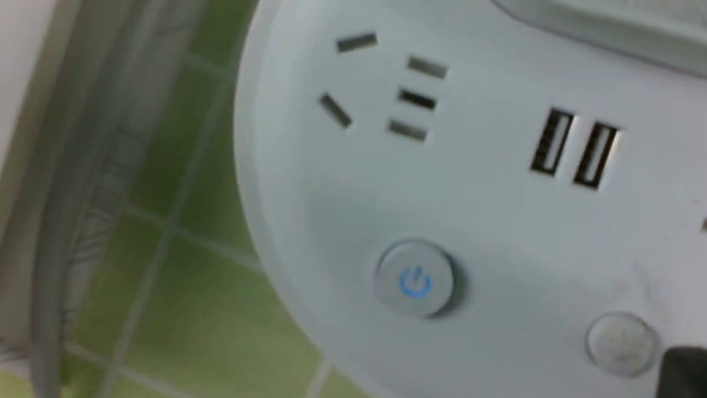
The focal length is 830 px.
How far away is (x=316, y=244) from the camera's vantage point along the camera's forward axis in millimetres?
167

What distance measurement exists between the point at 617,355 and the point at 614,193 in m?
0.032

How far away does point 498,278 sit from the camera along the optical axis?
6.41 inches

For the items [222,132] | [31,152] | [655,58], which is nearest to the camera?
[655,58]

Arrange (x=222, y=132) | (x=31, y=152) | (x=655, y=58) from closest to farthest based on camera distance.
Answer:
1. (x=655, y=58)
2. (x=31, y=152)
3. (x=222, y=132)

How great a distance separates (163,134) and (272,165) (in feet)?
0.144

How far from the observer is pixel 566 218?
0.521ft

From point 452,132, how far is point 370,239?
27 millimetres

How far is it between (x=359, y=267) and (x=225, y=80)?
58 mm

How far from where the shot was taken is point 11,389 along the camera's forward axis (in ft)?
0.713

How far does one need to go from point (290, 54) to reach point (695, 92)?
0.076 metres

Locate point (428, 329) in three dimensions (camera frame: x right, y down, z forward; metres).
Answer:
(0.015, 0.026, 0.167)

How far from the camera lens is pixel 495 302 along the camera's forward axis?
0.164 metres

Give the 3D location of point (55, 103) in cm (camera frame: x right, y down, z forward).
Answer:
(-6.1, -2.0, 17.6)

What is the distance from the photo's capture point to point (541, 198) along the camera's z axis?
0.159 metres

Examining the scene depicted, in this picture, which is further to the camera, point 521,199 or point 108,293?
point 108,293

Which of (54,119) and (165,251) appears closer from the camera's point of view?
(54,119)

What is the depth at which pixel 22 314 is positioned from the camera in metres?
0.201

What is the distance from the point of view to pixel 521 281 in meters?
0.162

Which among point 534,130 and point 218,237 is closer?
point 534,130

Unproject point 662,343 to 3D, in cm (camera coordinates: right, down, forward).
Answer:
(6.1, 2.9, 16.1)

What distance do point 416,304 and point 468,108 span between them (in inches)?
1.57

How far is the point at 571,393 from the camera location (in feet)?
0.547
